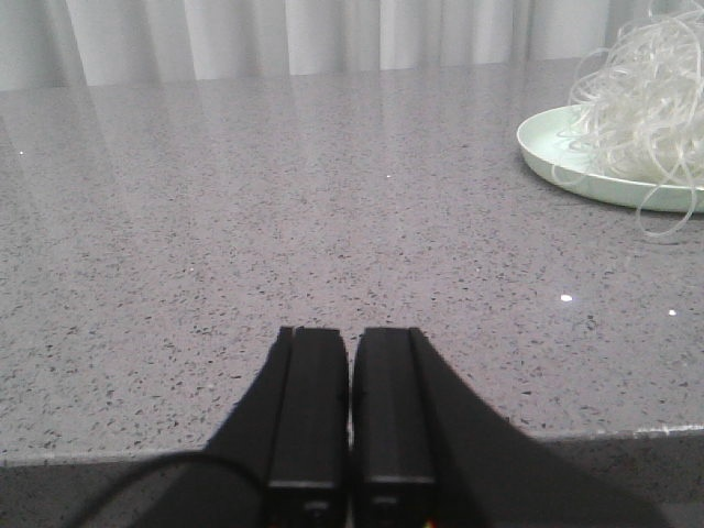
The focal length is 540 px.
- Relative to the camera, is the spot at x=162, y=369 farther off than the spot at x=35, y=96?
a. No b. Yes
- a. No
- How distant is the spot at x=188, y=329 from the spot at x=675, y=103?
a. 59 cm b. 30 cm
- b. 30 cm
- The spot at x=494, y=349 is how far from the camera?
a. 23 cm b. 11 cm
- a. 23 cm
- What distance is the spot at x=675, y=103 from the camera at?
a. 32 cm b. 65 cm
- a. 32 cm
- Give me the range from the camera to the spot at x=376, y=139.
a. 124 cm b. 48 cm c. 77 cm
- b. 48 cm
